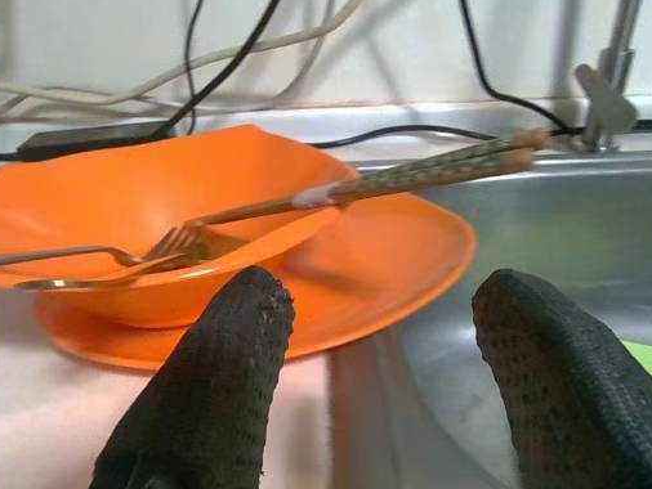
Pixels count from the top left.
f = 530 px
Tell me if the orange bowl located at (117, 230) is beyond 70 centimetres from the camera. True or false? false
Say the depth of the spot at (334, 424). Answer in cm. 20
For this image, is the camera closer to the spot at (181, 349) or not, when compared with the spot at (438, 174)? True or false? true
